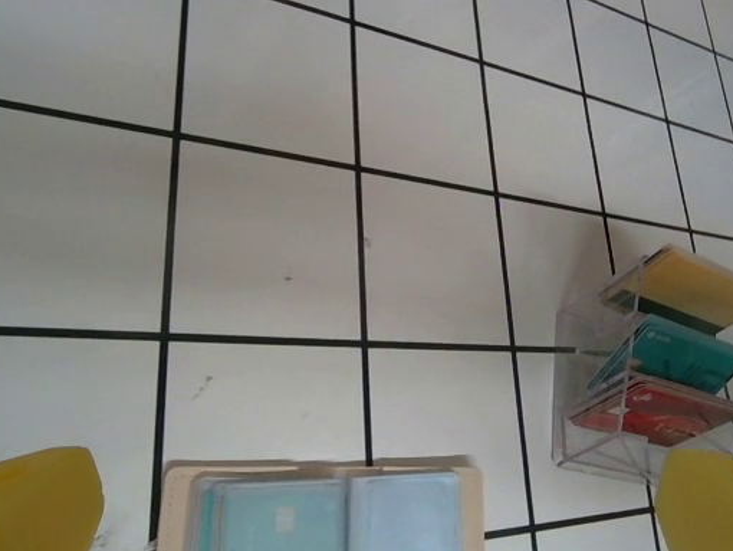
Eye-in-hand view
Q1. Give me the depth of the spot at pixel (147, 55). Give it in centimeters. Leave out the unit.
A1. 28

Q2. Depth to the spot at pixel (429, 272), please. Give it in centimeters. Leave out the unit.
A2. 33

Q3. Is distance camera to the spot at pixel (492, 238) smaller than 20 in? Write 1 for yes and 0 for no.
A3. 1

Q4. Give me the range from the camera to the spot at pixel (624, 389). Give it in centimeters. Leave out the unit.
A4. 30

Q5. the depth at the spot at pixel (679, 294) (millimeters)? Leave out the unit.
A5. 331

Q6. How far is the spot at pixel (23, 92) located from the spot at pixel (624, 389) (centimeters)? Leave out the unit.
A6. 33

